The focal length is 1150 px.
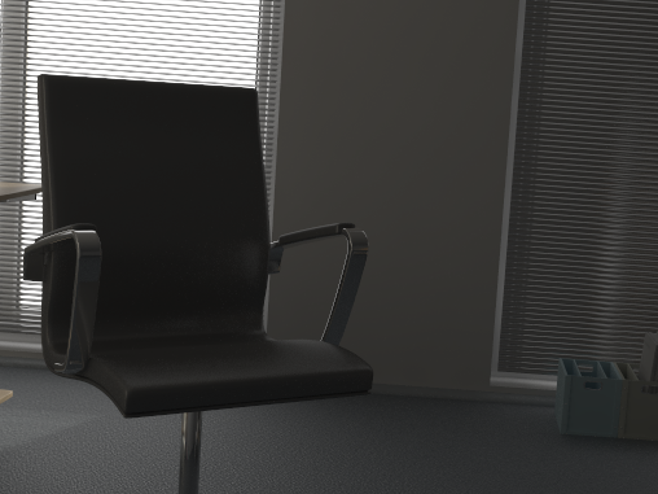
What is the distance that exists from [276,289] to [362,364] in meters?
1.89

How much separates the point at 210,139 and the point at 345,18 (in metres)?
1.49

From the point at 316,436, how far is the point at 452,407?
60cm

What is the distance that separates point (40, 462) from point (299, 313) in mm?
1157

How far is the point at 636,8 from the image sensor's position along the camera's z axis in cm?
388

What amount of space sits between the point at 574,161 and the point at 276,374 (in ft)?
7.06

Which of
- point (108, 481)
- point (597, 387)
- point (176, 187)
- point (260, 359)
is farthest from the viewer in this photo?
point (597, 387)

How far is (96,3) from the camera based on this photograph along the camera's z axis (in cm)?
421

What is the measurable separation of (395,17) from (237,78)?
600 millimetres

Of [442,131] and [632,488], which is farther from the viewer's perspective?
[442,131]

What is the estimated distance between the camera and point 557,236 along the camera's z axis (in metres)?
4.01

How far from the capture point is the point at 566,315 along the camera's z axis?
13.3 ft

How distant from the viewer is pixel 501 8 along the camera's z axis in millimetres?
3866

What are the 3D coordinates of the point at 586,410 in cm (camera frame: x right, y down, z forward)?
(83, 53, 366)

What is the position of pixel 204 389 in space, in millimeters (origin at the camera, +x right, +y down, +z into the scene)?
(-216, 248, 2046)

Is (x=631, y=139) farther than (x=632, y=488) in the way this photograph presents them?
Yes

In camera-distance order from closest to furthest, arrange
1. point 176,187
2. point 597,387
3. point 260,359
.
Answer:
point 260,359 → point 176,187 → point 597,387

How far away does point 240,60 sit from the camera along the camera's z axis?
4176 mm

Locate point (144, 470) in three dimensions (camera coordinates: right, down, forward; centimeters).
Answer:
(-49, 60, 318)

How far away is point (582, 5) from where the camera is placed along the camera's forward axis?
3.90m

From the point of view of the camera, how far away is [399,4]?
3904 millimetres

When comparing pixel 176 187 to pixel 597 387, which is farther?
pixel 597 387

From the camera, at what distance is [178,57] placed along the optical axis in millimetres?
4073
